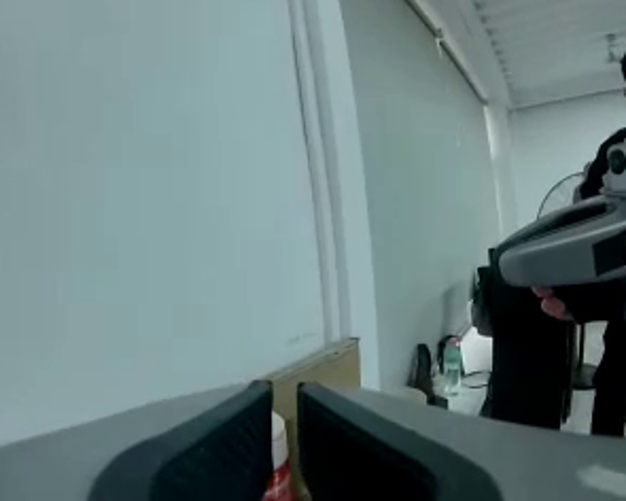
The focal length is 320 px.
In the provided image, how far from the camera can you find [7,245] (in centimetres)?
18.8

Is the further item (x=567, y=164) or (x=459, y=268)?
(x=567, y=164)

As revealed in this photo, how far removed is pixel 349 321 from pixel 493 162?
12.507 feet

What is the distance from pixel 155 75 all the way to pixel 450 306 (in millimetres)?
1799

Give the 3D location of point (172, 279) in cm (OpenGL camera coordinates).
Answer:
(-14.5, -3.1, -31.2)

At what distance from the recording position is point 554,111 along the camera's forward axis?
3.781 metres

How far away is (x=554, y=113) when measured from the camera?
3788mm

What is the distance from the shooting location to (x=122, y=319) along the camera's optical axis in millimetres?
265

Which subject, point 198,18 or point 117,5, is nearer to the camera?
point 117,5

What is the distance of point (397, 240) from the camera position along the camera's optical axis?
1188 mm

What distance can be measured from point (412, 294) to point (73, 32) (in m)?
1.311

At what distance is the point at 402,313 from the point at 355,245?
754 millimetres

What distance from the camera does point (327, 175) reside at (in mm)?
514

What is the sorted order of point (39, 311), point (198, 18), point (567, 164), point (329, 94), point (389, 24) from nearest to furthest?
point (39, 311), point (198, 18), point (329, 94), point (389, 24), point (567, 164)

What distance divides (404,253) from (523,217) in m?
3.826

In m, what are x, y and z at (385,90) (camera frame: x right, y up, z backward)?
(0.300, 0.640, -1.199)

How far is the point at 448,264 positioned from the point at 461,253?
32.0cm

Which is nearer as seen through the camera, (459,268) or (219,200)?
(219,200)

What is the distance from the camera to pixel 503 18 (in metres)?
2.236

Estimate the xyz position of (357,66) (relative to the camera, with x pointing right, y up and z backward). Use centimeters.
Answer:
(16.8, 64.5, -103.3)

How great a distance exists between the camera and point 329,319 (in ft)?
1.654

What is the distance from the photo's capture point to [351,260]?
1.719 feet

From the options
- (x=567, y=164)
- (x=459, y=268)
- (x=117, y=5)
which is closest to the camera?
(x=117, y=5)
